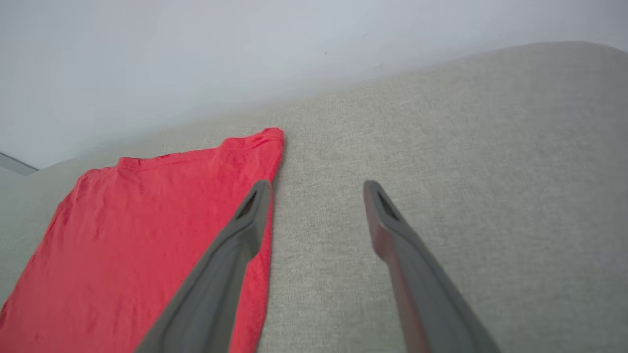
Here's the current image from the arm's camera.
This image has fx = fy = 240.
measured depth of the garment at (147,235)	24.9 centimeters
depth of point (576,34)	37.5 centimeters
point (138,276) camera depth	22.6 centimeters
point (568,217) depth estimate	16.1 centimeters
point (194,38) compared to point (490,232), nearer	point (490,232)
